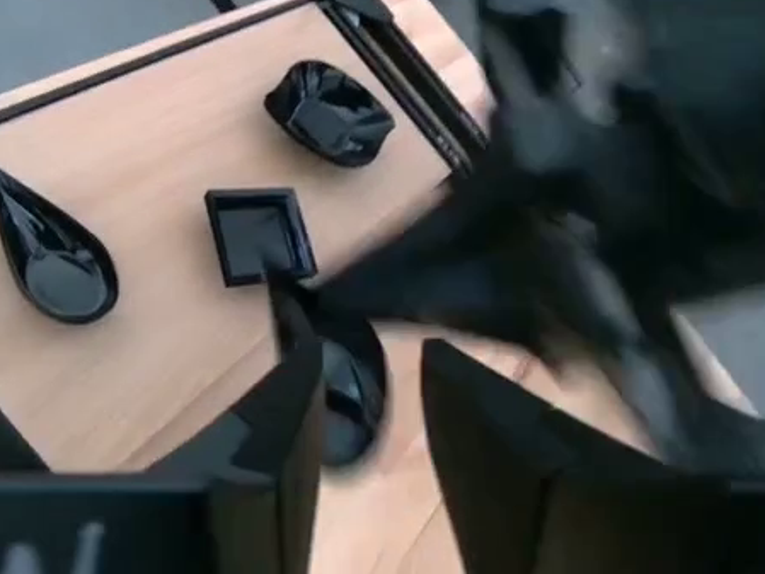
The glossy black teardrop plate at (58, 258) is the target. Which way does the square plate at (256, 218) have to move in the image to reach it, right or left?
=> left
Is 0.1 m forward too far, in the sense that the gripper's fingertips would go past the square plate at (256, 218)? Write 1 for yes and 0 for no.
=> 0
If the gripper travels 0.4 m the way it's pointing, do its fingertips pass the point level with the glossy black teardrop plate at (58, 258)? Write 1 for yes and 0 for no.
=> 1
